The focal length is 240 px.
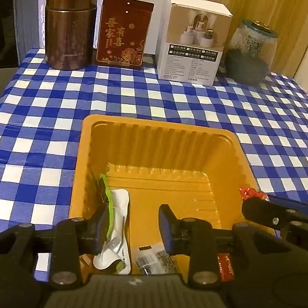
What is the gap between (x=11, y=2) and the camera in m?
0.482

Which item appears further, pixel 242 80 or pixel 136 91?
pixel 242 80

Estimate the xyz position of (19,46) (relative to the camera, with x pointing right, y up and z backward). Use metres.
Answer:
(-0.408, 0.334, -0.602)

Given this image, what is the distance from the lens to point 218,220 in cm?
31.3

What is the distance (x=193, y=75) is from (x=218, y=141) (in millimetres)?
252

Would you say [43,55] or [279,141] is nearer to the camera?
[279,141]

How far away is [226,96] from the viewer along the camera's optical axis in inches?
21.05

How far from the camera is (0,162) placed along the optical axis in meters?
0.291

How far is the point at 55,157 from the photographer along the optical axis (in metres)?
0.323

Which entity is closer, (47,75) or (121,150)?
(121,150)

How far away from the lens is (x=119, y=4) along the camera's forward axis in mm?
421

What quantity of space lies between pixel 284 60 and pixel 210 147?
59.5cm

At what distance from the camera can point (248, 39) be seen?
1.704 feet

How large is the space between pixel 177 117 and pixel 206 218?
0.682ft

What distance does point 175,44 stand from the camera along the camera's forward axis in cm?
47.5

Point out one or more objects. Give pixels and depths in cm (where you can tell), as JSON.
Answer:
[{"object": "red packet", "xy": [224, 266]}, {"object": "brown canister", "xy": [71, 25], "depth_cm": 42.4}, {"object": "red wrapped candy", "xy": [251, 194], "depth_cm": 19.4}, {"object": "orange plastic tray", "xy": [235, 152], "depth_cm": 32.1}, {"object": "dark packet", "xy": [154, 255], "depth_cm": 23.8}]

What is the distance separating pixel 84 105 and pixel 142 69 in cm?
20.2

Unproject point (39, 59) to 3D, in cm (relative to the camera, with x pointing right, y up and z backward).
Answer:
(-27.3, 22.9, -50.3)
